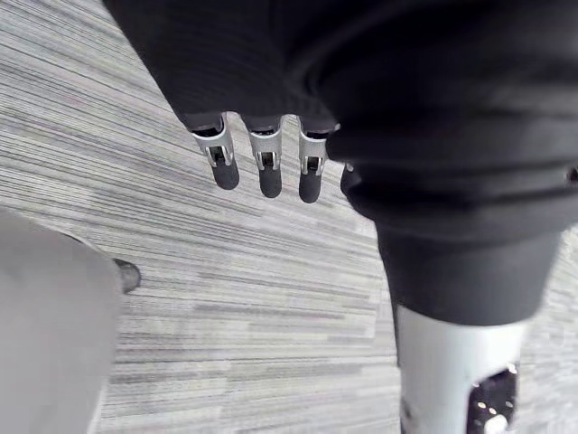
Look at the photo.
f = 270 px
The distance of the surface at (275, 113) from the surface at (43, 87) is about 56 centimeters.
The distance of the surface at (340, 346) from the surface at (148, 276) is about 58 centimeters.
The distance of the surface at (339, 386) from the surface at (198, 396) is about 43 centimeters.
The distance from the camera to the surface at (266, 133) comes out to 14 centimeters.
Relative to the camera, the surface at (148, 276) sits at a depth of 53 centimeters.
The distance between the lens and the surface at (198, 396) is 59 centimeters.
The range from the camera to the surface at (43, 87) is 43 centimeters.
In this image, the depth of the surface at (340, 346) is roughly 82 centimeters.
